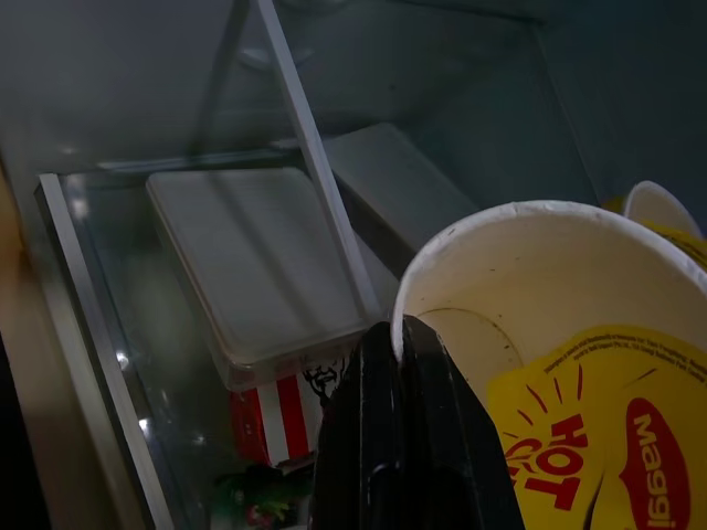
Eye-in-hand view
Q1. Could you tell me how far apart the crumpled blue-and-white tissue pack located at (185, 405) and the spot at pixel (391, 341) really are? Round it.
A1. I can't find the crumpled blue-and-white tissue pack in this picture.

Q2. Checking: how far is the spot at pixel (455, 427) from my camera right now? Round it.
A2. 0.07 metres

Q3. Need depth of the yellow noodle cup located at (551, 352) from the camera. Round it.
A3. 0.14 metres

